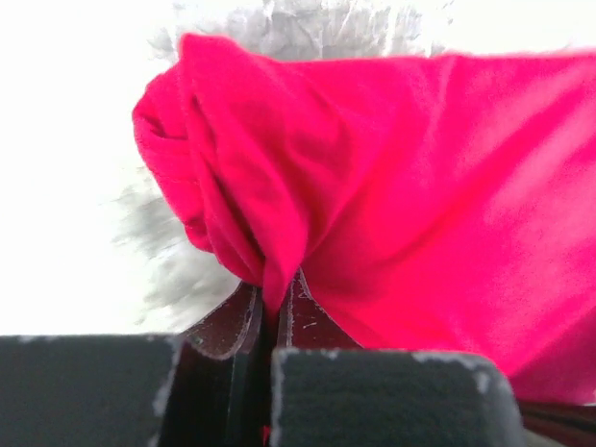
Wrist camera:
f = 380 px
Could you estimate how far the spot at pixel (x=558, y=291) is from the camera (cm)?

Its depth is about 19.0 cm.

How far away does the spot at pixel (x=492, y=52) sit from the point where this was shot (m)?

Estimated at 0.162 m.

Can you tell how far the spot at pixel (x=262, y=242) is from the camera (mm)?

It's 118 mm away.

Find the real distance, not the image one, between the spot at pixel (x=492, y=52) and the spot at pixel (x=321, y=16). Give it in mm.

Roughly 80 mm in a straight line.

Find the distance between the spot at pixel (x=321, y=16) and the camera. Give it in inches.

That's 5.4 in.

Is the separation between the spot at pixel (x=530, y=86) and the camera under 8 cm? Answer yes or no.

No.

